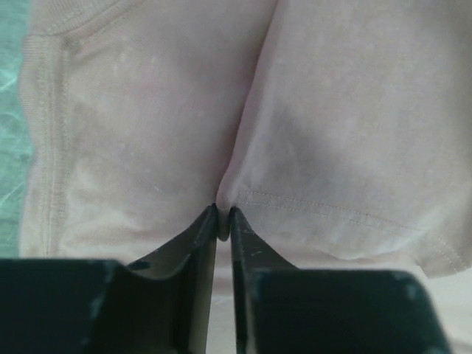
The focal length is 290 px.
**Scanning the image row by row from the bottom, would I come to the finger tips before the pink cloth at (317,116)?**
yes

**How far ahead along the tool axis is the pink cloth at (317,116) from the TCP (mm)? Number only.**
26

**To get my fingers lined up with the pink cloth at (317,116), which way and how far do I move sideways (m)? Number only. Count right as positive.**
0.044

